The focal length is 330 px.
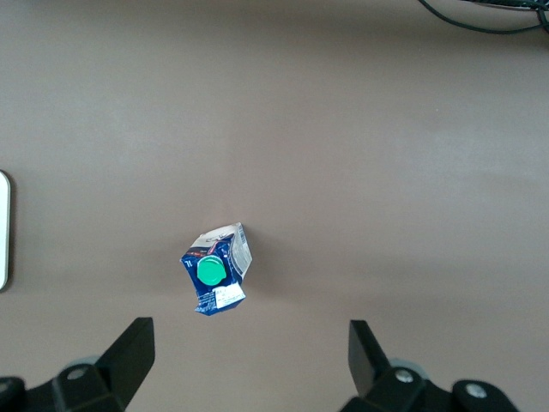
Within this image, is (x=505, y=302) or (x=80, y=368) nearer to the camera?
(x=80, y=368)

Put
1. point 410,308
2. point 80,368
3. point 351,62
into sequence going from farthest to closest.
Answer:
point 410,308, point 351,62, point 80,368

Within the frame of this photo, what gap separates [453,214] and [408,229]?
0.09 metres

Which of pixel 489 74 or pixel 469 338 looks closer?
pixel 489 74

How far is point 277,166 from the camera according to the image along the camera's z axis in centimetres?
57.6

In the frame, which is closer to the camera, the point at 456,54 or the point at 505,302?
the point at 456,54

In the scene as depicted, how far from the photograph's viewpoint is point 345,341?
0.60m

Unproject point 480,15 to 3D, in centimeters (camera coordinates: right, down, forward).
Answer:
(35.0, -33.0, 56.4)

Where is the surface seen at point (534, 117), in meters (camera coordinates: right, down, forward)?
(0.456, -0.159, 0.581)

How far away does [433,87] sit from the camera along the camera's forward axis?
57.2cm

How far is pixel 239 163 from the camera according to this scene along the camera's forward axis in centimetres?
57.4

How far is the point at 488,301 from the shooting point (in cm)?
60.5

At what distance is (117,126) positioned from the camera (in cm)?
56.4

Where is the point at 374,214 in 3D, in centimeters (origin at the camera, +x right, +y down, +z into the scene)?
(17.3, 1.2, 58.7)

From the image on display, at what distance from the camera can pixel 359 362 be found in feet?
0.41

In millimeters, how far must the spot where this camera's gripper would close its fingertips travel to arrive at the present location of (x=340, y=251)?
446

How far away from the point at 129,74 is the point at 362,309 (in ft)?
1.89

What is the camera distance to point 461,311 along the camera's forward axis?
0.61m

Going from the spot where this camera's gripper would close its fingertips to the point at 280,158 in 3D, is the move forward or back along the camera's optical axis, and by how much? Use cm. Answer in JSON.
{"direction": "forward", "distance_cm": 41.1}

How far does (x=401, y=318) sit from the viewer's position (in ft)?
1.98

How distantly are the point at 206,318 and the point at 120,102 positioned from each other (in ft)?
1.32

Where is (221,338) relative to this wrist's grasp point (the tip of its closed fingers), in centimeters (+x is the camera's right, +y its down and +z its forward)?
(-8.9, 17.8, 43.5)

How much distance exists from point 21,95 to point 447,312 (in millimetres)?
838

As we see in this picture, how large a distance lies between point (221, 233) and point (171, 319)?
0.646 ft

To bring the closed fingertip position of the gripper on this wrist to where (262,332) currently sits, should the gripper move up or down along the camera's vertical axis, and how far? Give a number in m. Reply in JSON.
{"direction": "down", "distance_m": 0.167}

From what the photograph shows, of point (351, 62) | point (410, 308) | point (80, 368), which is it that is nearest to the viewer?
point (80, 368)

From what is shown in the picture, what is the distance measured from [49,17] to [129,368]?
0.65m
